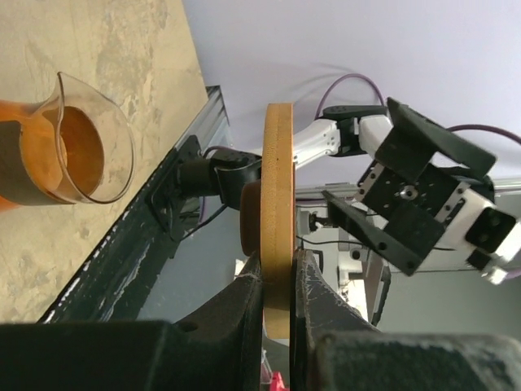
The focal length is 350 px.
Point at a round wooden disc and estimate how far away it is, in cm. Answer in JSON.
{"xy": [277, 160], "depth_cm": 13.0}
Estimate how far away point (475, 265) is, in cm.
32.3
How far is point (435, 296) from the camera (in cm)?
326.0
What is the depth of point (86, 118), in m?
0.239
